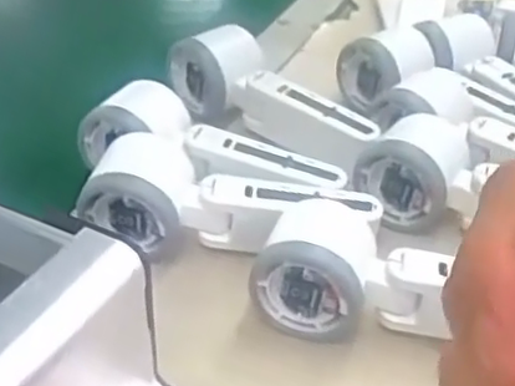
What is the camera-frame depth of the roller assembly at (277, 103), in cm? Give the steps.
Edges: (196, 34), (357, 152)
Actual size across the view ~ 14.1 cm
Apparent size = sqrt((357 - 196)**2 + (152 - 34)**2) = 200 px
Focal length ~ 770 px
Depth = focal length * actual size / apparent size = 770 * 14.1 / 200 = 54.3 cm
